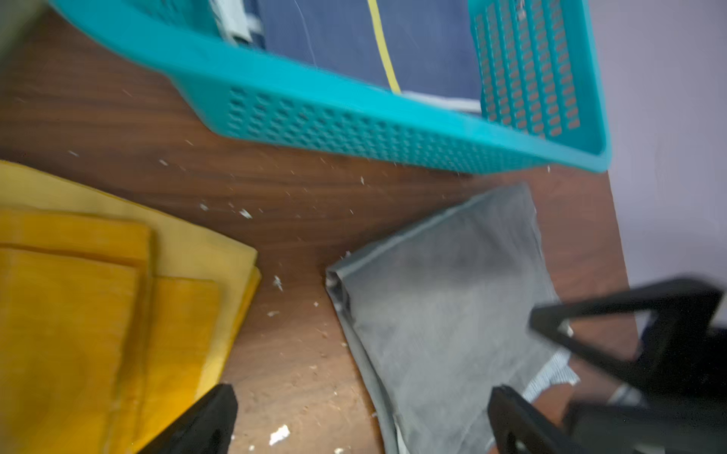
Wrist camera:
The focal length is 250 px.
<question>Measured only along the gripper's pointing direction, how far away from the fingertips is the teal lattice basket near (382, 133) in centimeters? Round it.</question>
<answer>about 10 cm</answer>
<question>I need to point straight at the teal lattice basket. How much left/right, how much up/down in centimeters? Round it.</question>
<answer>right: 1 cm; up: 7 cm</answer>
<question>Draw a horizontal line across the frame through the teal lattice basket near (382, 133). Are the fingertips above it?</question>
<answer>no</answer>
